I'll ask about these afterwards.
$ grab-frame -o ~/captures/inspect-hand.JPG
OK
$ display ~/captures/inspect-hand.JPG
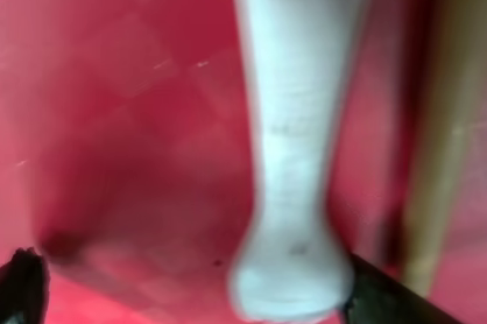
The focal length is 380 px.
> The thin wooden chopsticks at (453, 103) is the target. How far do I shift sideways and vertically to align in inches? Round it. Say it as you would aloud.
right: two inches / up: two inches
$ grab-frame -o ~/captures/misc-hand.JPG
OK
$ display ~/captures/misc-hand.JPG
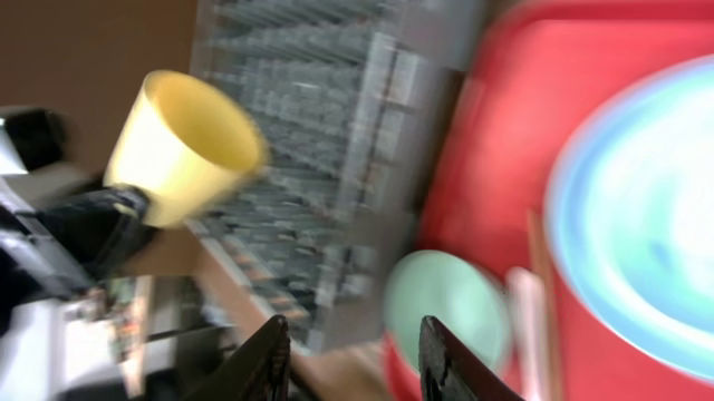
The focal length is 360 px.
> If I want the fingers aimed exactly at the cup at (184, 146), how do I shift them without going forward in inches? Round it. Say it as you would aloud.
left: four inches / up: one inch
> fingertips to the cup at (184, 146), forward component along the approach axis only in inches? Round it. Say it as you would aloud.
five inches
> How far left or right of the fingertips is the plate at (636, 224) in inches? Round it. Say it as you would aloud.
right: eight inches
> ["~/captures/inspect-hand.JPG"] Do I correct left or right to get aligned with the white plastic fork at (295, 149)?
right
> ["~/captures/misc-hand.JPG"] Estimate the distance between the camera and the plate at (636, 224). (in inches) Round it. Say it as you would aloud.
ten inches
